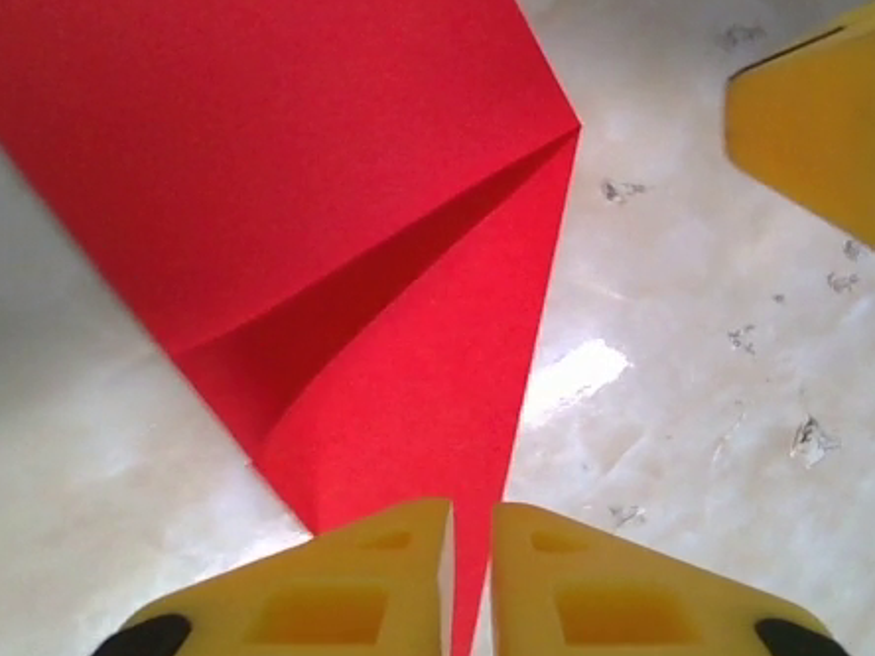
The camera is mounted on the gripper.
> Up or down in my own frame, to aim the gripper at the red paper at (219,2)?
up
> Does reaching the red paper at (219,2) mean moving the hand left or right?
left
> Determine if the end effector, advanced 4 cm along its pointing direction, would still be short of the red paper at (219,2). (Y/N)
Y
